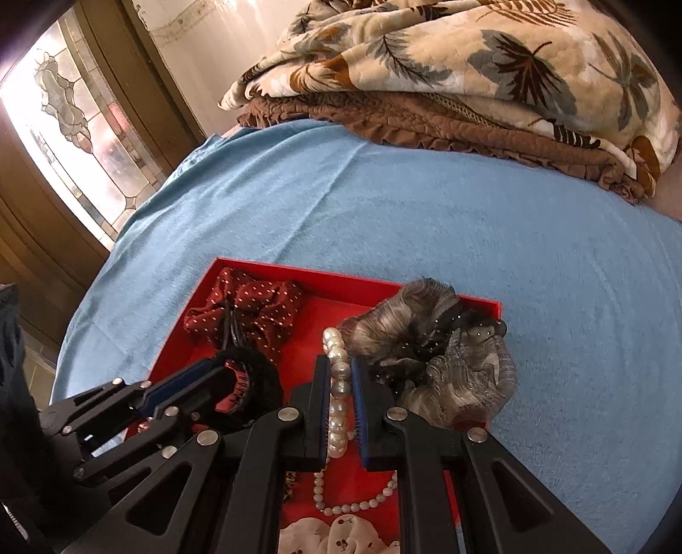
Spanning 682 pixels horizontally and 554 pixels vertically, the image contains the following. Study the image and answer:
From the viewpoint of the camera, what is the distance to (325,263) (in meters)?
0.23

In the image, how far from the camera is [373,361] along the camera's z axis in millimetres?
136

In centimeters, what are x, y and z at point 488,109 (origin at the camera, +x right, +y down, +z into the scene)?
(19.6, -23.9, 23.1)

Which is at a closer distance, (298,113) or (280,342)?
(280,342)

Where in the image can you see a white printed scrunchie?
(333, 533)

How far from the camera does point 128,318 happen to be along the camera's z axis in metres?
0.27

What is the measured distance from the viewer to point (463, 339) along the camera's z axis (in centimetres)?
11.4

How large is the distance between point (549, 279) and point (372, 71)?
32.2 centimetres

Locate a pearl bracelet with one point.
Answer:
[337,383]

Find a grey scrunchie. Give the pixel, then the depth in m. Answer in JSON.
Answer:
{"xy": [431, 341], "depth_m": 0.126}

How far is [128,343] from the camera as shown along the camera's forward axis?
242 mm

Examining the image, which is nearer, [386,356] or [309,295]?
[386,356]

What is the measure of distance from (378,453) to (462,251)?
190 millimetres

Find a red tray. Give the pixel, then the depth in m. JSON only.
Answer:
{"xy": [299, 275], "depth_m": 0.193}

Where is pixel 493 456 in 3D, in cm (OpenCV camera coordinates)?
(4.4, 4.5, 5.3)

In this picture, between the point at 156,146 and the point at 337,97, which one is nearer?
the point at 337,97

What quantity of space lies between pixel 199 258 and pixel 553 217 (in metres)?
0.41

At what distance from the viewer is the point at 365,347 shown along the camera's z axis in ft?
0.47

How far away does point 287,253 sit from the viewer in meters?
0.25

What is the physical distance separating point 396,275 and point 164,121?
1.03 metres

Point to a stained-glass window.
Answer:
[73, 119]

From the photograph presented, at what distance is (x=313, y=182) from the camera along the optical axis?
0.32 meters
